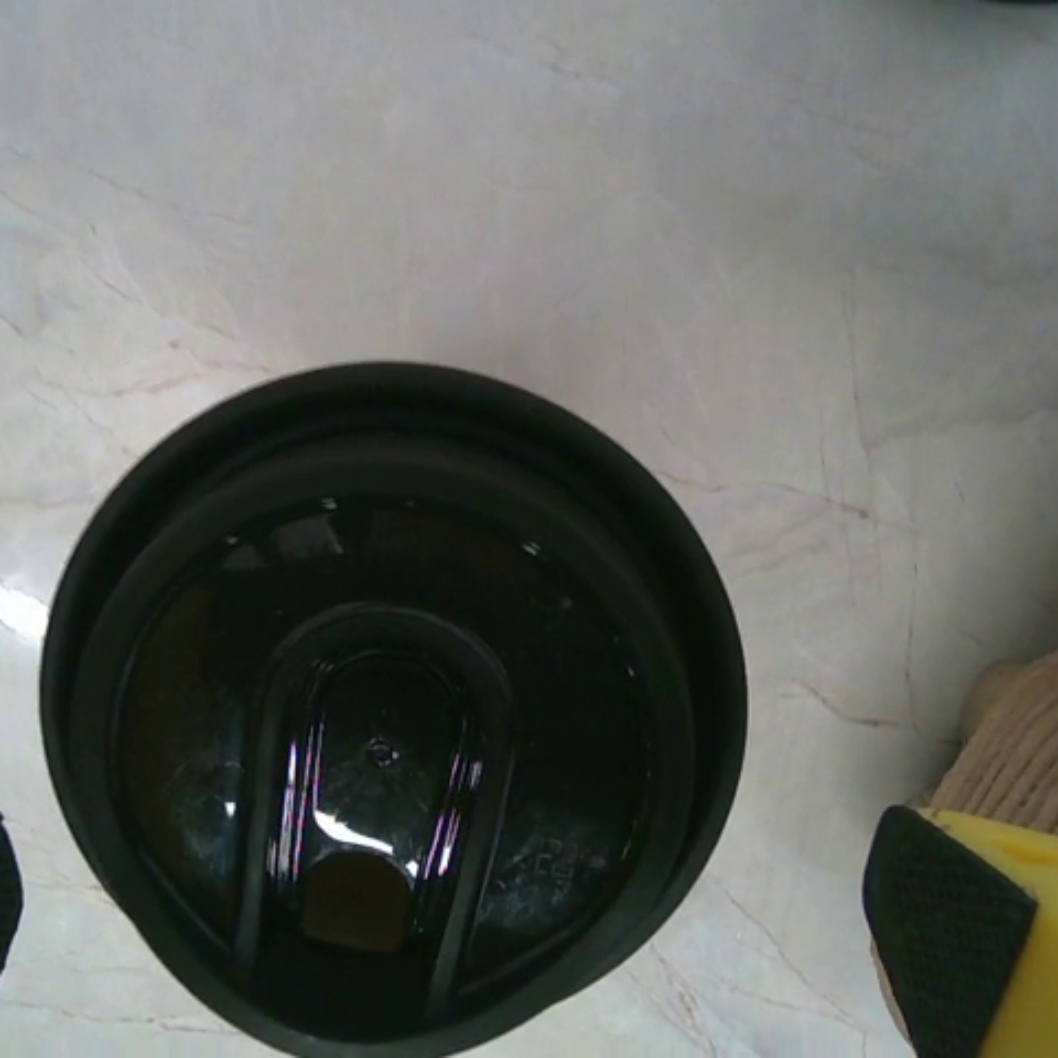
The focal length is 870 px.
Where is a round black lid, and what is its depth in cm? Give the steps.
Pixel: (395, 684)
Edges: (97, 871), (688, 528)
Span in pixels = √((688 − 97)² + (871 − 528)²) = 683 px
Real span ≈ 8.0 cm
Distance from the camera = focal length × real span ÷ span in pixels = 870 × 8.0 ÷ 683 = 10.2 cm
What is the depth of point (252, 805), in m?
0.098
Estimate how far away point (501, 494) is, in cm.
9.1
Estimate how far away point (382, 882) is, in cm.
10.2
